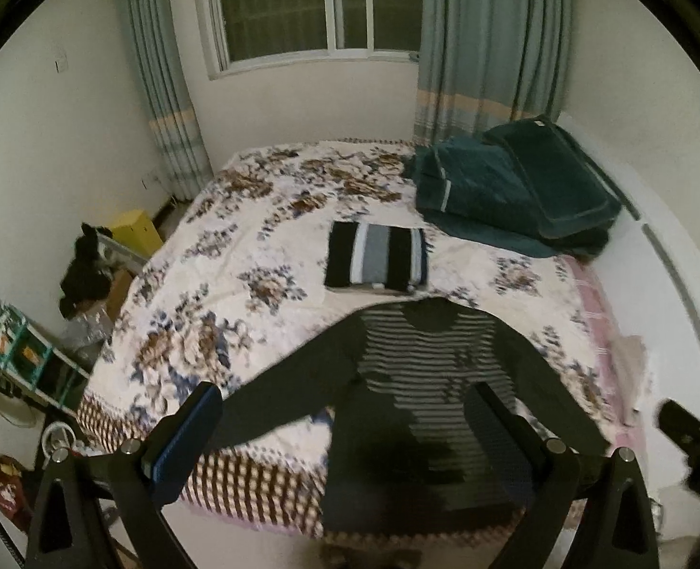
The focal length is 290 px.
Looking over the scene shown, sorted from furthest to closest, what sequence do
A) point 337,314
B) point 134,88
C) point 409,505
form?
point 134,88, point 337,314, point 409,505

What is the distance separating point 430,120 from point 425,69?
1.051 feet

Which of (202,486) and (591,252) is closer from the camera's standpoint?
(202,486)

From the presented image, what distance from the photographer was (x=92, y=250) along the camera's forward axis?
117.8cm

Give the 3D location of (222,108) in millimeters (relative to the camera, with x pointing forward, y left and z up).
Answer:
(1625, 865, 1225)

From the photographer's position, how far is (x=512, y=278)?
3.015 feet

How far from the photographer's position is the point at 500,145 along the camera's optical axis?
42.05 inches

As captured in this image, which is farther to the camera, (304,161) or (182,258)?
(304,161)

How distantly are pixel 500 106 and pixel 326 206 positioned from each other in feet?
4.007

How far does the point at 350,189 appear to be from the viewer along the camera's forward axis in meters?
1.231

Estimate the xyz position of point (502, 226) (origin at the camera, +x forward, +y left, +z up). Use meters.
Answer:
(0.969, -0.566, 0.218)

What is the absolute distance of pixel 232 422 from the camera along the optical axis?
625 millimetres

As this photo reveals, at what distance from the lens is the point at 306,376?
0.715 metres

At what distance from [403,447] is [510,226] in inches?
32.90

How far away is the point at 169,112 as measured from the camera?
148.1cm

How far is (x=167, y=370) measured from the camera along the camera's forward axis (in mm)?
725

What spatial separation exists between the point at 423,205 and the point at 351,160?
54.9 cm

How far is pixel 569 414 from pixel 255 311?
3.209 feet

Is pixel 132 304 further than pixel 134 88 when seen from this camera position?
No

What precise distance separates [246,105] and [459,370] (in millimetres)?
1943

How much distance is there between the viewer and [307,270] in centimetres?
94.6

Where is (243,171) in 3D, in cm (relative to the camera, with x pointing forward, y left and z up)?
(140.9, 55.8, 60.3)

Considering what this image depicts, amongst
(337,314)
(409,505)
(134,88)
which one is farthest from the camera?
(134,88)
